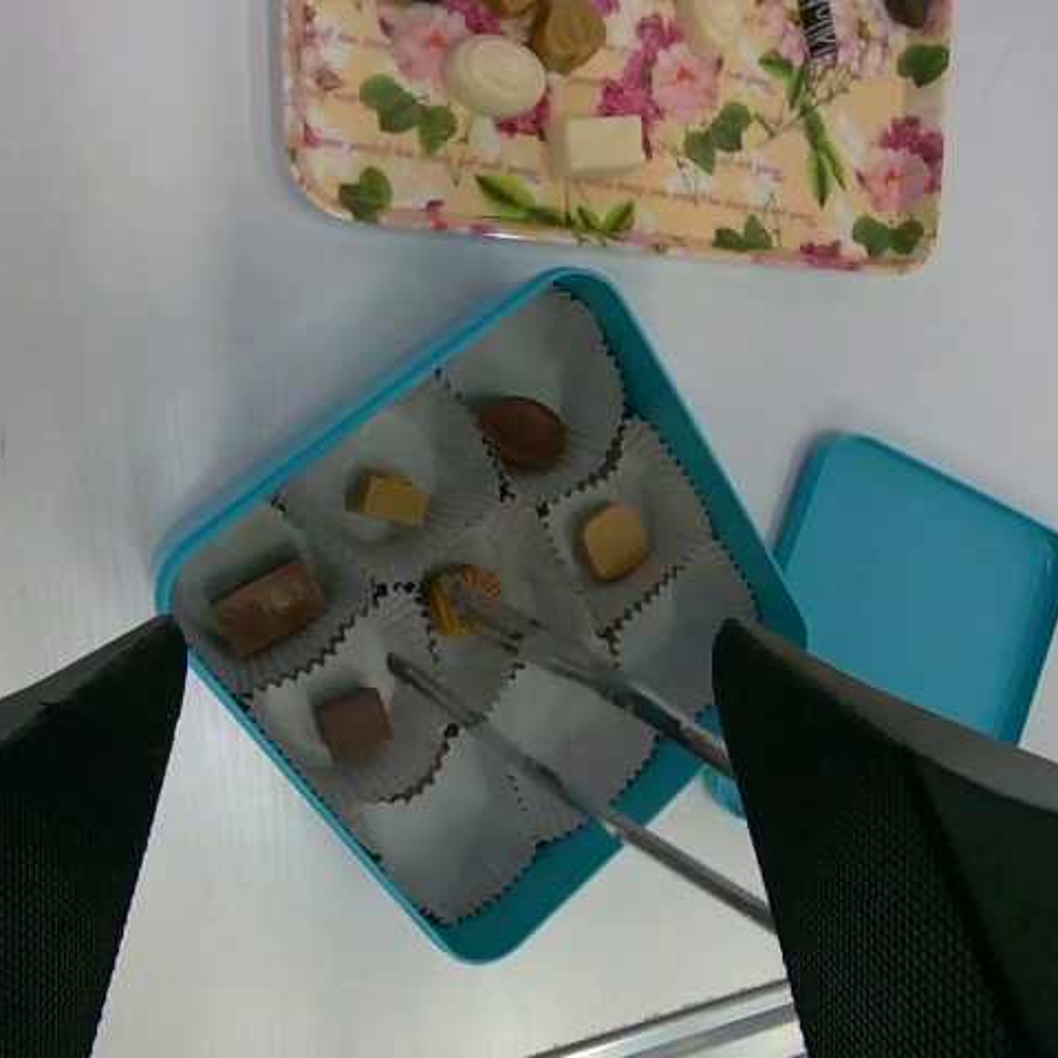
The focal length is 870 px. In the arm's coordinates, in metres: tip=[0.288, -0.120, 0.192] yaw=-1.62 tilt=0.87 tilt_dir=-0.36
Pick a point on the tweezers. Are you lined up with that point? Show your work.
Tweezers: at (497, 622)
Spot straight below the gripper: (288, 559)
Offset right in the picture: about 0.077 m
Offset up in the picture: about -0.025 m
Picture right, in the arm's axes = (cos(yaw), sin(yaw)) = (cos(-1.62), sin(-1.62)) = (-0.049, -0.999)
Picture up, in the arm's axes = (-sin(yaw), cos(yaw)) = (0.999, -0.049)
Move = offset right * picture right + offset up * picture up = 0.077 * (-0.049, -0.999) + (-0.025) * (0.999, -0.049) = (-0.029, -0.076) m
New position = tip + move = (0.288, -0.120) + (-0.029, -0.076) = (0.259, -0.196) m
Length of the move = sqrt((-0.029)^2 + (-0.076)^2) = 0.081 m
Lined up (within 0.02 m)? 0.081 >= 0.02, so no
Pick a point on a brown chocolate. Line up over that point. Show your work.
Brown chocolate: at (276, 605)
Spot straight below the gripper: (288, 559)
Offset right in the picture: about -0.004 m
Offset up in the picture: about -0.015 m
Picture right, in the arm's axes = (cos(yaw), sin(yaw)) = (cos(-1.62), sin(-1.62)) = (-0.049, -0.999)
Picture up, in the arm's axes = (-sin(yaw), cos(yaw)) = (0.999, -0.049)
Move = offset right * picture right + offset up * picture up = -0.004 * (-0.049, -0.999) + (-0.015) * (0.999, -0.049) = (-0.015, 0.005) m
New position = tip + move = (0.288, -0.120) + (-0.015, 0.005) = (0.273, -0.115) m
Length of the move = sqrt((-0.015)^2 + 0.005^2) = 0.016 m
Lined up before moving (within 0.02 m)? 0.016 < 0.02, so yes
